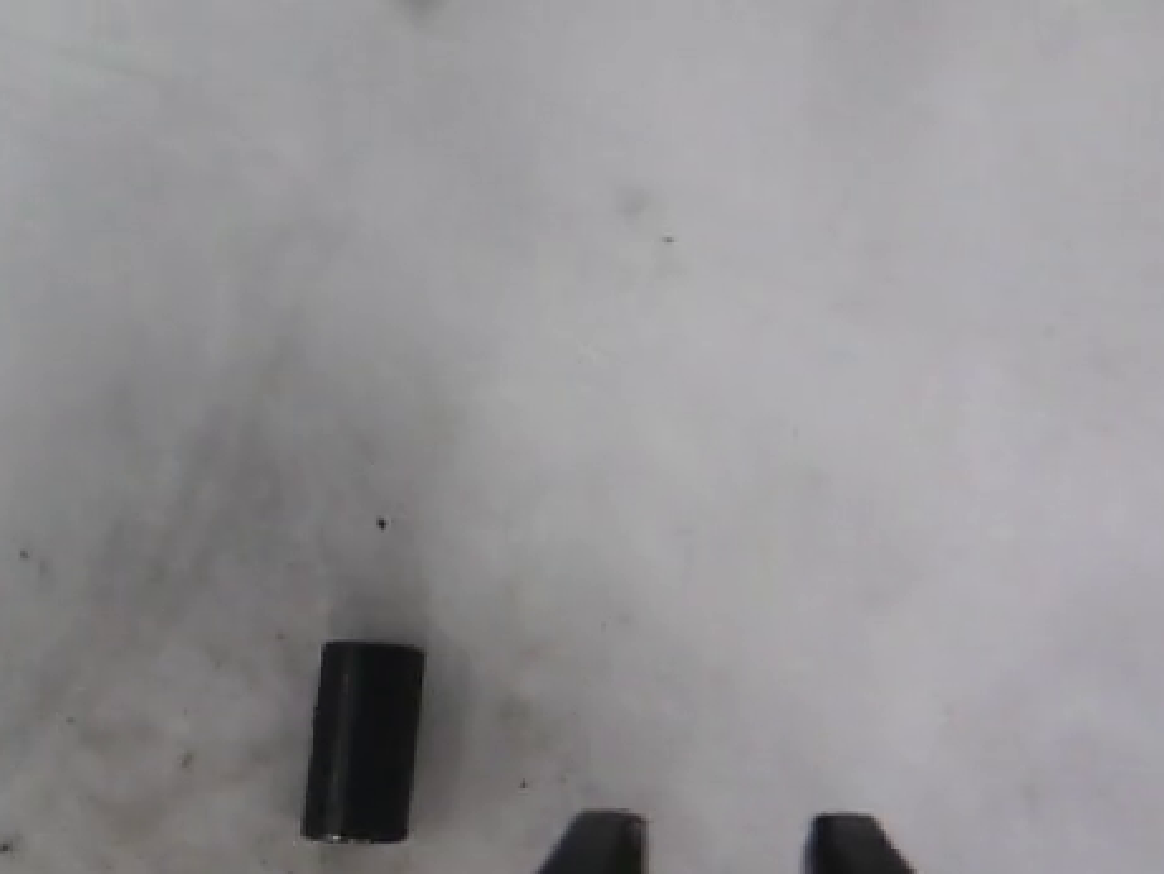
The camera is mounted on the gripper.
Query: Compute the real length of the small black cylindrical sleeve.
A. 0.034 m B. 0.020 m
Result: A.
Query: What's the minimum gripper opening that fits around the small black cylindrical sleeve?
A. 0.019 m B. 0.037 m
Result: A.
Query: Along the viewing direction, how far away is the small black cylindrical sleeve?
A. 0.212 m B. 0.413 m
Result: A.
